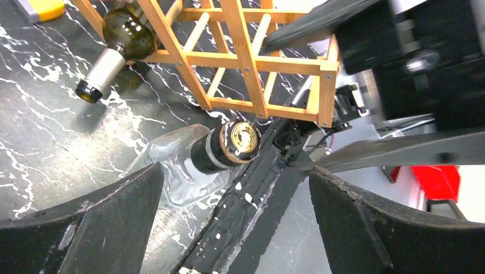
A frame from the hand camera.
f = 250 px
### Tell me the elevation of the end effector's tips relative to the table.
271 mm

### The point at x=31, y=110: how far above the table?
0 mm

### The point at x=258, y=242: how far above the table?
0 mm

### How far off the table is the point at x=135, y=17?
109 mm

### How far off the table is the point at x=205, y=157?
254 mm

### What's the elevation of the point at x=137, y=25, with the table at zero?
106 mm

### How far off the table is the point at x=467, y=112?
354 mm

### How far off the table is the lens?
399 mm

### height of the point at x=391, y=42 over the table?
335 mm

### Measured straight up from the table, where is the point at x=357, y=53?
311 mm

